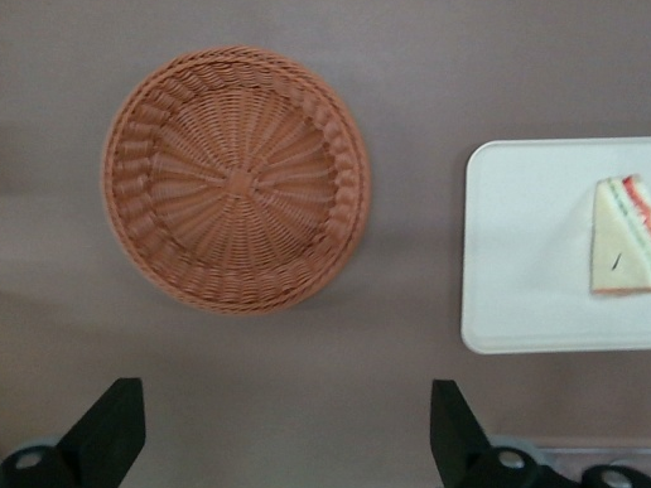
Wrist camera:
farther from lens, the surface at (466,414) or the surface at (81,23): surface at (81,23)
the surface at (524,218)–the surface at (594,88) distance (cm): 16.7
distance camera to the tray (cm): 60.6
